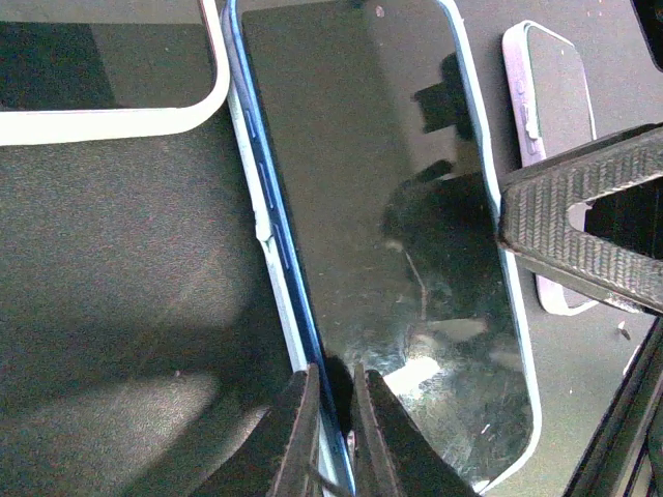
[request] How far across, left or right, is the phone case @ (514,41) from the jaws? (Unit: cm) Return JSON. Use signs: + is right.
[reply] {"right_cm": 8.6}
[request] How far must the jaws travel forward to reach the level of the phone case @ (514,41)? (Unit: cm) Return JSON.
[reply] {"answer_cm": 15.2}
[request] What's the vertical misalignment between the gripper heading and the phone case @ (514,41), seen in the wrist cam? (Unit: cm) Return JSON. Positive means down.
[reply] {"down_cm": -7.9}
